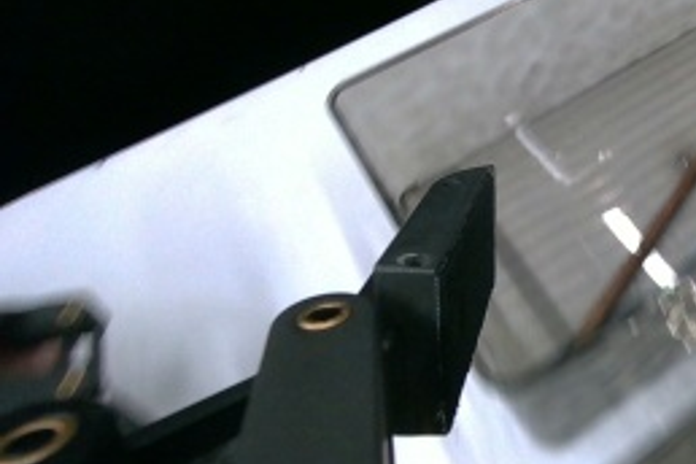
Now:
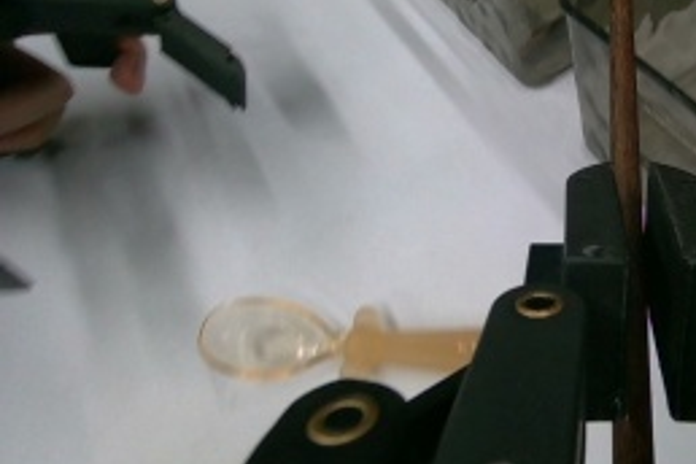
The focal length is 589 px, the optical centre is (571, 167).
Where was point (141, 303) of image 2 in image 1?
out of view
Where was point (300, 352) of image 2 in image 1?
out of view
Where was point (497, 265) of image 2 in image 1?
out of view
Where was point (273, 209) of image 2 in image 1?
out of view
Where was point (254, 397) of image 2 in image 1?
out of view
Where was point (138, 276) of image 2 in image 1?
out of view
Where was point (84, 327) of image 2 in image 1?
out of view
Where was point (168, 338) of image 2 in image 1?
out of view
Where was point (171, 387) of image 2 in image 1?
out of view
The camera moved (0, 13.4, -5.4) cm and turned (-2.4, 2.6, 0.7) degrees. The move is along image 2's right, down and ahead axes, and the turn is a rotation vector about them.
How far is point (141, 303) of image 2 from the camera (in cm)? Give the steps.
Match in image 1: out of view, so can't triangulate
Depth by eye ≈ 23.3 cm
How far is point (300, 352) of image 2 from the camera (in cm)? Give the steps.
Match in image 1: out of view, so can't triangulate
Depth by eye ≈ 21.2 cm
